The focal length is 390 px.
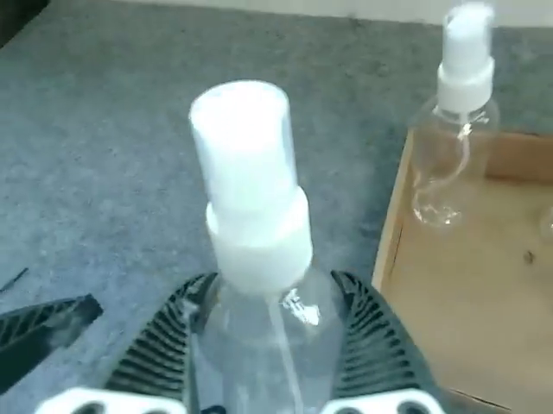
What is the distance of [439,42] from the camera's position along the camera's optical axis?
0.35 m

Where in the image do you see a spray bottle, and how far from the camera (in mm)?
(256,223), 79 mm

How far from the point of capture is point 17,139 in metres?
0.43

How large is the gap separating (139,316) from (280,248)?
0.24m

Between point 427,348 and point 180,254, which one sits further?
point 180,254

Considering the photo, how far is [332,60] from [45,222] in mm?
307

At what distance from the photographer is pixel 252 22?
1.443ft

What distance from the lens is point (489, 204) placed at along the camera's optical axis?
0.26 metres

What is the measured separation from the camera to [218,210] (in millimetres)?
81

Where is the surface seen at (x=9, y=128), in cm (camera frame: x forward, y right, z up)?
(45.0, -32.0, 9.1)

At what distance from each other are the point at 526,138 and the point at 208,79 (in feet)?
0.98

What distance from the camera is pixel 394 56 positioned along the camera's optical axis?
1.175ft

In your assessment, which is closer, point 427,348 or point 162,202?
point 427,348

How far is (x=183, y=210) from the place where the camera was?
1.068ft

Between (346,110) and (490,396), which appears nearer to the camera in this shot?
(490,396)

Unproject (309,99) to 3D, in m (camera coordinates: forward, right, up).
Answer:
(0.356, 0.021, 0.099)

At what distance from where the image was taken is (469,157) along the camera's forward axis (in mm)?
211

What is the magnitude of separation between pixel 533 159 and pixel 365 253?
4.75 inches

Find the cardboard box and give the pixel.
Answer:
(390, 223)
